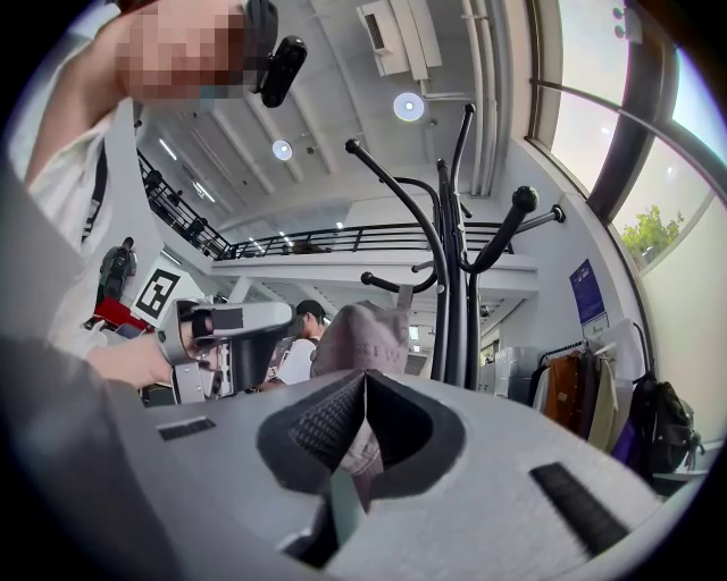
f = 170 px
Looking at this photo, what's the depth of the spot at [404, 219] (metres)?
3.116 metres.
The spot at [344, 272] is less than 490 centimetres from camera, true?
Yep.
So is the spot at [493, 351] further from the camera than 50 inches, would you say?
Yep.
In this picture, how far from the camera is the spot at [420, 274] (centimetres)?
214.2 centimetres.
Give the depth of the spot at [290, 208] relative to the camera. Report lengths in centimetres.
460.7 centimetres.
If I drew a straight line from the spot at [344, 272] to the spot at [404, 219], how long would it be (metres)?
1.607 metres.
